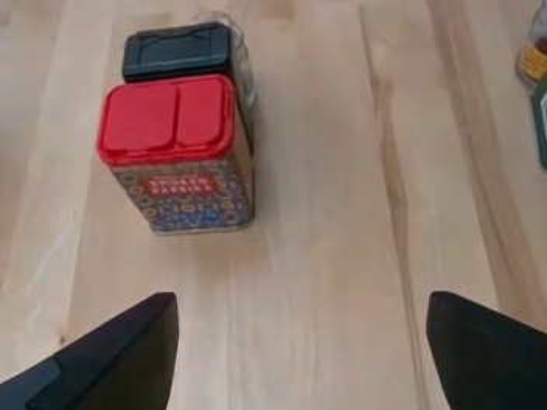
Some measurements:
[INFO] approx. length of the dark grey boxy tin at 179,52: 57 millimetres
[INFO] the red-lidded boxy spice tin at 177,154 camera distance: 231 millimetres
